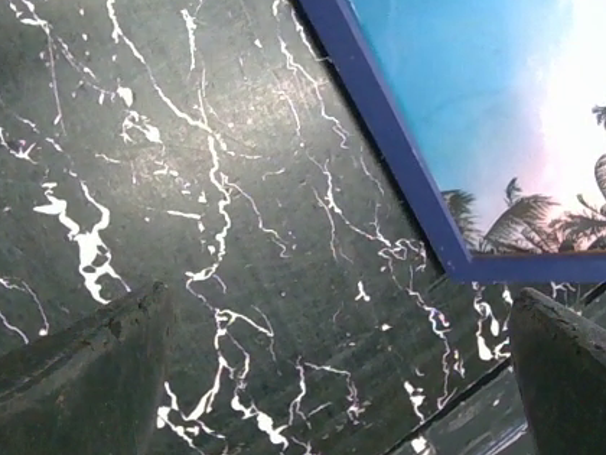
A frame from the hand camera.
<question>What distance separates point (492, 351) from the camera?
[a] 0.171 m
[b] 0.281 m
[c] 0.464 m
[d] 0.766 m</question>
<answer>[c] 0.464 m</answer>
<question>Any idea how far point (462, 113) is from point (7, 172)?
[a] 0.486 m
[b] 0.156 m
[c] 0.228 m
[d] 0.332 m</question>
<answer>[c] 0.228 m</answer>
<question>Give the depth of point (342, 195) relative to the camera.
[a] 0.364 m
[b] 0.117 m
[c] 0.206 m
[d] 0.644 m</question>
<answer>[a] 0.364 m</answer>
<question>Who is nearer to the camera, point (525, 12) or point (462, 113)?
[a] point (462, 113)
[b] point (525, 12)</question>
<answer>[b] point (525, 12)</answer>
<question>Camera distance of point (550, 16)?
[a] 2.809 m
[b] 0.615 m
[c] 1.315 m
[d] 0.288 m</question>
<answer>[d] 0.288 m</answer>
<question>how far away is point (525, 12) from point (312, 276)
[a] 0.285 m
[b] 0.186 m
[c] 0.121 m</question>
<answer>[b] 0.186 m</answer>
